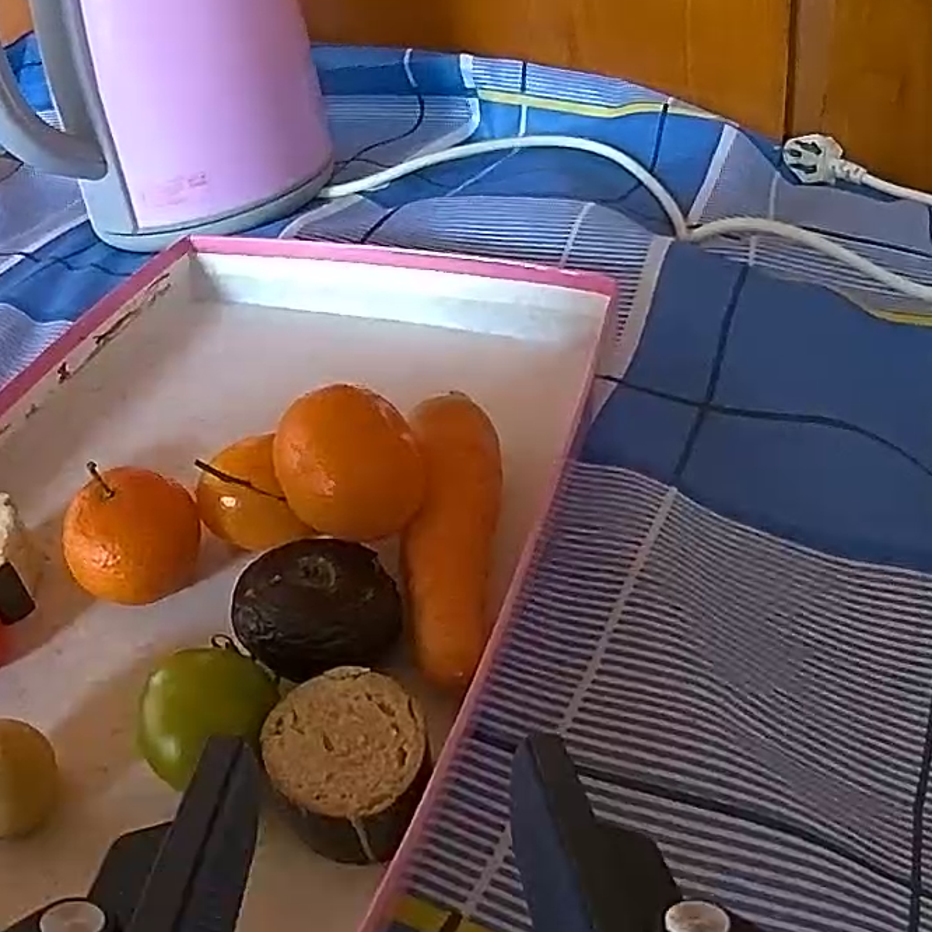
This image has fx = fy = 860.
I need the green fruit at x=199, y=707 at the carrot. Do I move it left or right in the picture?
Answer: Right.
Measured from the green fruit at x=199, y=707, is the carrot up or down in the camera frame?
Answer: Up.
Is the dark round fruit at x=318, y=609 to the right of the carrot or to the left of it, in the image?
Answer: Left.
